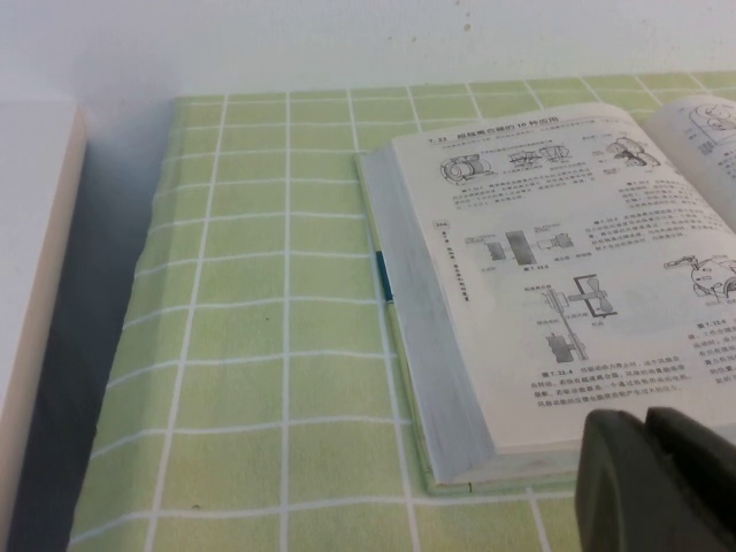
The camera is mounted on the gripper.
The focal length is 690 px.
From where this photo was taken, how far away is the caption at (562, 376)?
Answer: Roughly 0.32 m from the viewpoint.
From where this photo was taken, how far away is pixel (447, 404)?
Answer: Roughly 0.32 m from the viewpoint.
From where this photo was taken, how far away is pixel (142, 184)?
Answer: Roughly 0.61 m from the viewpoint.
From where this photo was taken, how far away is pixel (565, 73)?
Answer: Roughly 0.59 m from the viewpoint.
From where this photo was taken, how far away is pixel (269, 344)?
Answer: Roughly 0.35 m from the viewpoint.
